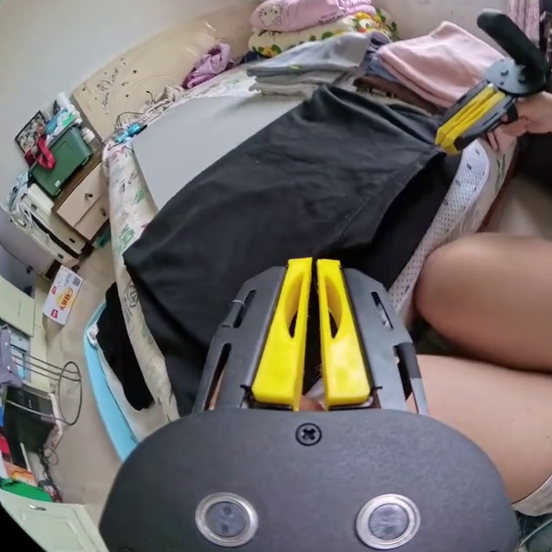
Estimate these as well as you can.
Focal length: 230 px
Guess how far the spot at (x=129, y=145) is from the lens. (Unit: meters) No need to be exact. 1.05 m
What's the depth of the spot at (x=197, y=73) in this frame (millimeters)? 1383 mm
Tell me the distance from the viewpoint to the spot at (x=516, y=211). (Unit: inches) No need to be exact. 24 in
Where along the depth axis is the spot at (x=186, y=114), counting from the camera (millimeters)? 862 mm
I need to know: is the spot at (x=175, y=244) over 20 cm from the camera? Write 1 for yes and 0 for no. 1
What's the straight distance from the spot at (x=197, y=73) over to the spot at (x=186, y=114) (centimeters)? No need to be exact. 109 cm
